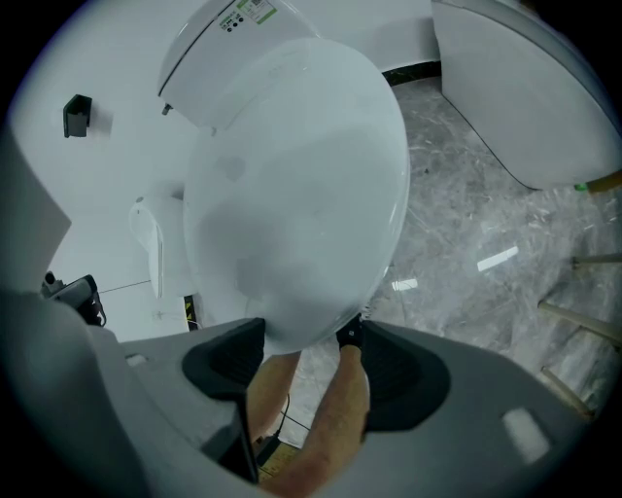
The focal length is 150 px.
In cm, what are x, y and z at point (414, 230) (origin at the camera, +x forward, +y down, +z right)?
(41.7, -5.7, 33.0)

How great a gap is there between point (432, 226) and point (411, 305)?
26.6 cm

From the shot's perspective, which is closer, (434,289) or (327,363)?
(434,289)

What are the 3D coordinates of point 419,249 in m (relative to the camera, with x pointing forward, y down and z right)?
(0.407, 0.006, 0.340)

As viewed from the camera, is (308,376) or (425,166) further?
(308,376)

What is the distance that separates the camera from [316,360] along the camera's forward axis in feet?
1.805

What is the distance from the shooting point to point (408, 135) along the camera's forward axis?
0.428m

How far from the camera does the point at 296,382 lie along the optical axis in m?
0.585

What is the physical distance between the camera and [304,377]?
0.568 meters

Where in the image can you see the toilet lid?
(292,195)

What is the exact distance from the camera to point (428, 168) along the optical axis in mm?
397

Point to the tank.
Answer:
(219,44)

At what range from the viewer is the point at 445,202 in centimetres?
36.9

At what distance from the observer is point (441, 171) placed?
37.3 cm

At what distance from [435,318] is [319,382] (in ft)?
1.842

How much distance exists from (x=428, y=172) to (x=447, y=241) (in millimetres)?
245

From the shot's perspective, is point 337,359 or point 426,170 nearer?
point 426,170

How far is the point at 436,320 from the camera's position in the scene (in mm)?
362

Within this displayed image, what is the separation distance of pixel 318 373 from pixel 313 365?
4.3cm
